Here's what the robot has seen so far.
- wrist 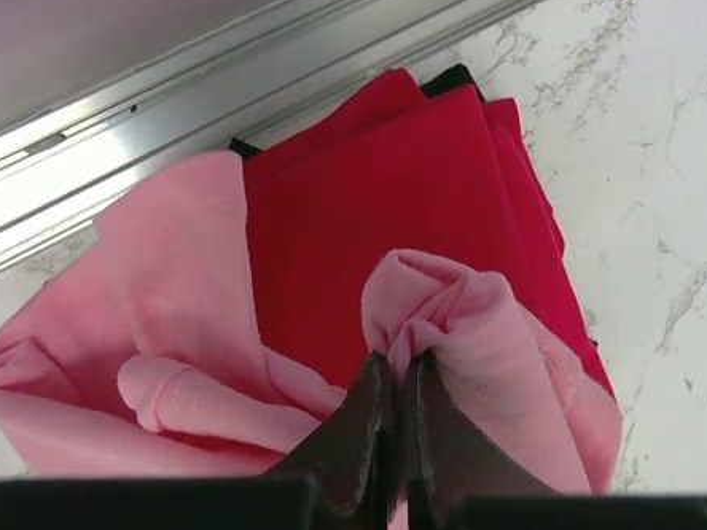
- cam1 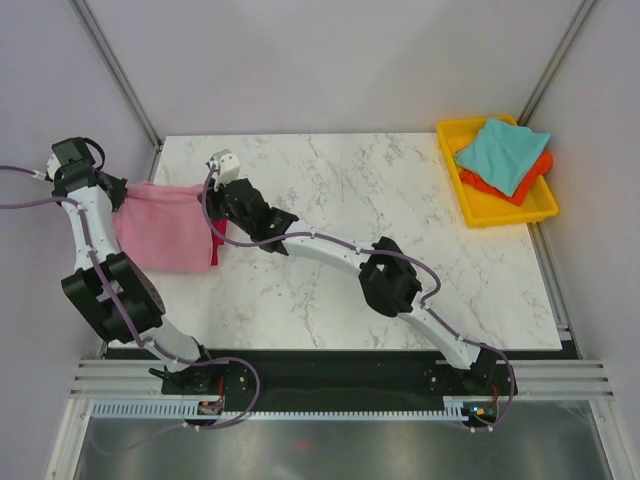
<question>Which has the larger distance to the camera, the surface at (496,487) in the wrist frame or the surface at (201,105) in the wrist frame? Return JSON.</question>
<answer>{"estimate": "surface at (201,105) in the wrist frame"}</answer>
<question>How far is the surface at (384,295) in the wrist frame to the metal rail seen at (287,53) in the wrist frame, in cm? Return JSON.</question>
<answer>{"estimate_cm": 23.7}</answer>
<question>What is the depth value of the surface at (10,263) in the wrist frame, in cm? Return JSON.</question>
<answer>{"estimate_cm": 29.8}</answer>
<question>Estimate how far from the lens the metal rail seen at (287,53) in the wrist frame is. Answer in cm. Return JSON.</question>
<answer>{"estimate_cm": 34.0}</answer>
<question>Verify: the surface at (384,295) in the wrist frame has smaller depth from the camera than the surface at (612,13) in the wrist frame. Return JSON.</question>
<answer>{"estimate": true}</answer>
